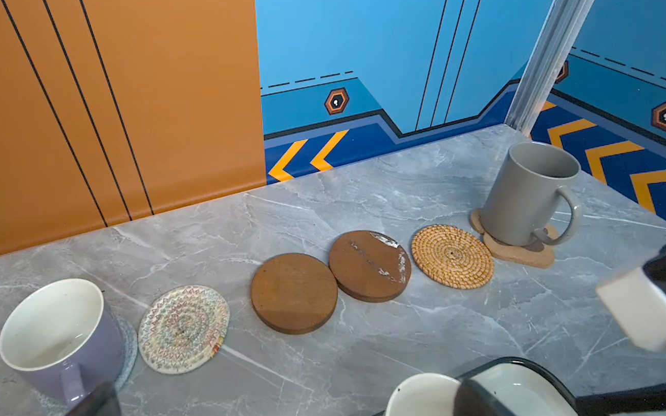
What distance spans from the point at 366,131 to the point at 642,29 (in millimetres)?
461

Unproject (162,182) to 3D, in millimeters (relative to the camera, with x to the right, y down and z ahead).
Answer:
(-276, -39, 522)

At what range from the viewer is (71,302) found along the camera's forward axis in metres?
0.32

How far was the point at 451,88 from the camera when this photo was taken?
2.323 feet

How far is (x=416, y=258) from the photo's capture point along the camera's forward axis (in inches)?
19.54

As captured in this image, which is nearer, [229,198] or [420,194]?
[229,198]

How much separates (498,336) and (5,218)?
668 millimetres

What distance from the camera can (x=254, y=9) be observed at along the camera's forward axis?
44.6 centimetres

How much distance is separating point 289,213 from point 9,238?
0.42m

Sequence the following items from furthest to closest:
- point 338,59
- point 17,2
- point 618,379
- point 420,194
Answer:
1. point 420,194
2. point 338,59
3. point 618,379
4. point 17,2

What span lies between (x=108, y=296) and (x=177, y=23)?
1.105 feet

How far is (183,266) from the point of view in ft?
1.49

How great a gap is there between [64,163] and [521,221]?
630 mm

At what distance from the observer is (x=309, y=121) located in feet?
1.94

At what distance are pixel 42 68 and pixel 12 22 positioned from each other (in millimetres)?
49

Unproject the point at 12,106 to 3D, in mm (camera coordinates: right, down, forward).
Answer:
(-390, -116, 369)

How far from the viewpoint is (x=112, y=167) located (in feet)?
1.54

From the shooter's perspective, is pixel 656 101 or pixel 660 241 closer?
pixel 660 241

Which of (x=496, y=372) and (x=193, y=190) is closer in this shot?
(x=496, y=372)

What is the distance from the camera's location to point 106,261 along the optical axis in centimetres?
44.8

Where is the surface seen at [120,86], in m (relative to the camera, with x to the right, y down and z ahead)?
(-0.279, -0.149, 0.417)

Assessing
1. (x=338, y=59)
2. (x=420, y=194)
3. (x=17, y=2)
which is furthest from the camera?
(x=420, y=194)

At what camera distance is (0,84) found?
1.153ft
